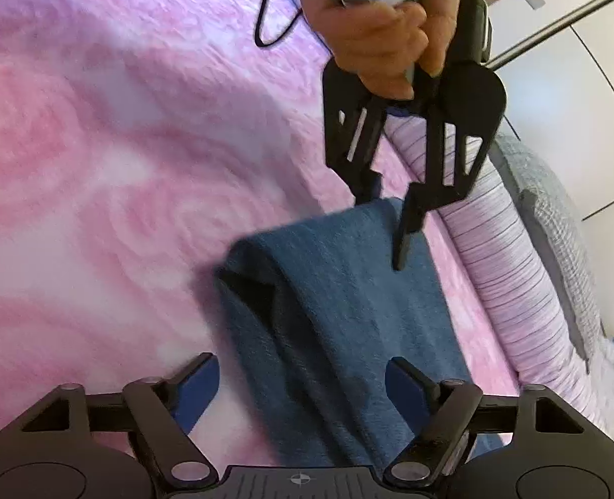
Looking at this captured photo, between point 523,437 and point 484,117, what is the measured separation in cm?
18.8

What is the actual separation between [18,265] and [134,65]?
120 millimetres

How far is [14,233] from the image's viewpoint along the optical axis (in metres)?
0.083

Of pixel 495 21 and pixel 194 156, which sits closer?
pixel 194 156

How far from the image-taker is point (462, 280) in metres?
0.430

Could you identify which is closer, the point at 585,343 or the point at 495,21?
the point at 585,343

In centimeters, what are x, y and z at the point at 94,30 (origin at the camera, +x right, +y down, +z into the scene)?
(-10.5, -11.2, 14.1)

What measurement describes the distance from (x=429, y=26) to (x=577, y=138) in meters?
1.883

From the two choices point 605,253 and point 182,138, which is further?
point 605,253

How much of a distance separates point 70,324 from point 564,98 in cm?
206.9

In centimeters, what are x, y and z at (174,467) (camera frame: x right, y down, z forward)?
(-2.4, 3.8, 5.5)

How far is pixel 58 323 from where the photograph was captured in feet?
0.278

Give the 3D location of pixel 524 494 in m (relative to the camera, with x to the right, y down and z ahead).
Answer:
(0.037, 0.040, 0.044)

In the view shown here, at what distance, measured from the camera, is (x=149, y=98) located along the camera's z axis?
0.153m

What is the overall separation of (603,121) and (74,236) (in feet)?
6.955

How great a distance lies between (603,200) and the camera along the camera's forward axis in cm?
147.5

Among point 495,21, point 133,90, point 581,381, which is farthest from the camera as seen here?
point 495,21

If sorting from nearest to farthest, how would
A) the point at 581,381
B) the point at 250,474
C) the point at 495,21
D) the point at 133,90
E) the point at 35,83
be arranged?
the point at 250,474 → the point at 35,83 → the point at 133,90 → the point at 581,381 → the point at 495,21

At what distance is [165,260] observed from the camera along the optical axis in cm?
12.5

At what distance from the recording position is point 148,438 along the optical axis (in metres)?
0.062

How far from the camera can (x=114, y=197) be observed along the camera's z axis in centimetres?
11.7

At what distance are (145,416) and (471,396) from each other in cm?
7.6

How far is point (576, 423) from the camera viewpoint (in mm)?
61
